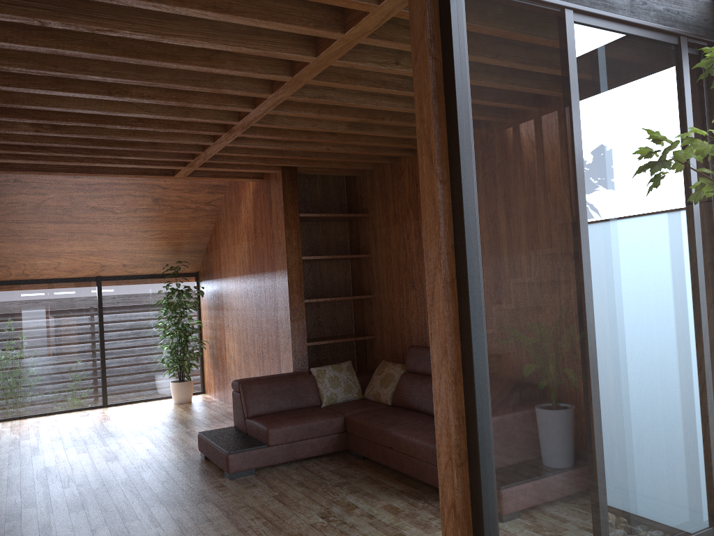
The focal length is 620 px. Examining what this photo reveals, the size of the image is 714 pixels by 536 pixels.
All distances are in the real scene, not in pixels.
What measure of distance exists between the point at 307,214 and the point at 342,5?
324 cm

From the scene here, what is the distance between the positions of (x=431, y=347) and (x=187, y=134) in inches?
109

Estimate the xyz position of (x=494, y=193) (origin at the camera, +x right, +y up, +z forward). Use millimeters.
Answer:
(396, 243, 1931)

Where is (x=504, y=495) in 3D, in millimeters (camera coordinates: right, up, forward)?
(433, -706, 1948)

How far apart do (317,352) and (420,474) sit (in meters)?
2.33

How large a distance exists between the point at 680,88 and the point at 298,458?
369 cm

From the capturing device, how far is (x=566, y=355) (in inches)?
67.0

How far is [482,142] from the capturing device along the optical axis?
1970 millimetres

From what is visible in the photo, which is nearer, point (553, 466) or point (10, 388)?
point (553, 466)

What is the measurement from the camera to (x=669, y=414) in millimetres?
1440

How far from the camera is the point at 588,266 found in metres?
1.63

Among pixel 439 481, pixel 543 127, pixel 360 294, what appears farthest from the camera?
pixel 360 294

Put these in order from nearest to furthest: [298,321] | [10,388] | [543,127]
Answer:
[543,127], [298,321], [10,388]

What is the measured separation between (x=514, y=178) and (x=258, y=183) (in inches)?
170

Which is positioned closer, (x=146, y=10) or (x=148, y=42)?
(x=146, y=10)

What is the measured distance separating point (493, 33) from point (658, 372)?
111 centimetres

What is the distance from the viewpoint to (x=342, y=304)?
606cm

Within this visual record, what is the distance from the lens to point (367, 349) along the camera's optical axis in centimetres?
590

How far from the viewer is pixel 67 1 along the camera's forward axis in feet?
7.57

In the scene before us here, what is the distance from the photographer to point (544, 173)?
175cm

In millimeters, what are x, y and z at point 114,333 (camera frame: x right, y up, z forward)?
(-3048, -742, 7444)

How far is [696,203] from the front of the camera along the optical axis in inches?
53.6
